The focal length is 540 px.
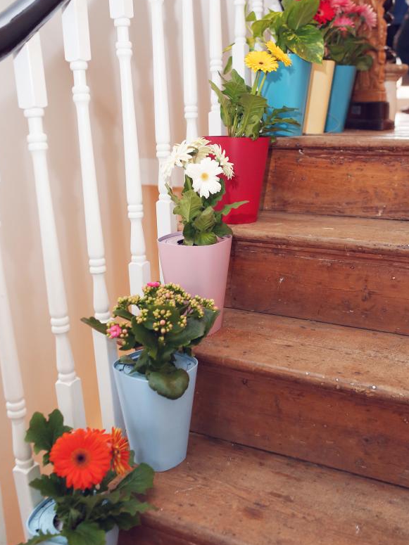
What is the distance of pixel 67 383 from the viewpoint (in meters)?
1.13

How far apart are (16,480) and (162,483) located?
0.96 feet

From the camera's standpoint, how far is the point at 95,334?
1.22 m

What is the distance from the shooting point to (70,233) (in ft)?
7.08

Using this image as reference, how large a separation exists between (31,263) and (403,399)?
1.51 metres

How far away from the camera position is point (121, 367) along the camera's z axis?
109 centimetres

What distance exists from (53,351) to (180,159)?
1301mm

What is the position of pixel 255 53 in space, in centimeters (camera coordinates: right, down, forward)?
(13, -56, 139)

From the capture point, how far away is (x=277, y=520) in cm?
95

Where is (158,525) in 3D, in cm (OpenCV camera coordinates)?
(-8, 46, 99)

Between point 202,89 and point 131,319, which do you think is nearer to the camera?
point 131,319

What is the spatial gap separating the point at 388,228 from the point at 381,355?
347mm

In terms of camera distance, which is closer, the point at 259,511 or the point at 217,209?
the point at 259,511

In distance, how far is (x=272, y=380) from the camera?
114cm

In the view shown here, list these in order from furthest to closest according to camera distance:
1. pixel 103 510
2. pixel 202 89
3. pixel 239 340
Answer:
pixel 202 89, pixel 239 340, pixel 103 510

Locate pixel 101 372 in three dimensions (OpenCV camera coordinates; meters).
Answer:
(-0.23, 0.23, 1.22)

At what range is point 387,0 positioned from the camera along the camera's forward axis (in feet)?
6.82

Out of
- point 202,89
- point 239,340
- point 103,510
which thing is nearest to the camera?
point 103,510

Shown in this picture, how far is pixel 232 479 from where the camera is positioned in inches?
42.1

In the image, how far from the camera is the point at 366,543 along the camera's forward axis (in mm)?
893

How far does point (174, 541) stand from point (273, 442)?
296 mm

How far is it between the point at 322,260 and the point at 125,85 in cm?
60

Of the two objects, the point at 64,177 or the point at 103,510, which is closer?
the point at 103,510
